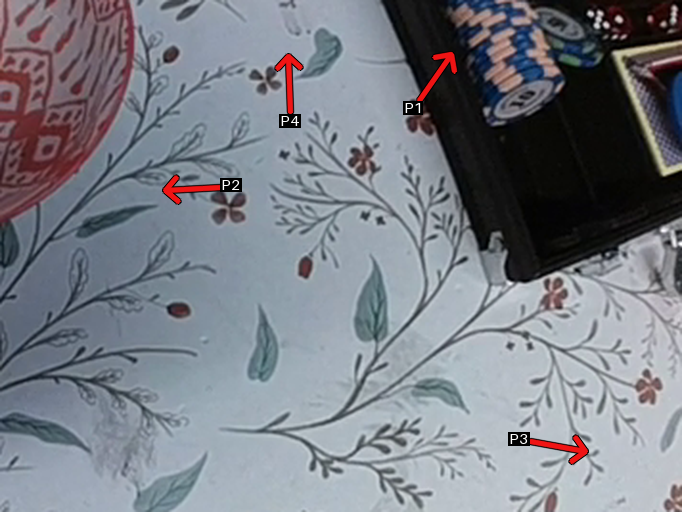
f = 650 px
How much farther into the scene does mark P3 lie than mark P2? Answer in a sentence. Depth difference is 1.7 inches.
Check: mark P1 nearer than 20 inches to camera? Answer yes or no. yes
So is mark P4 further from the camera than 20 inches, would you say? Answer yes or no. no
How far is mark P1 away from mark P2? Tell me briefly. Around 4.8 inches.
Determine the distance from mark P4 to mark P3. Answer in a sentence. I'd say 8.4 inches.
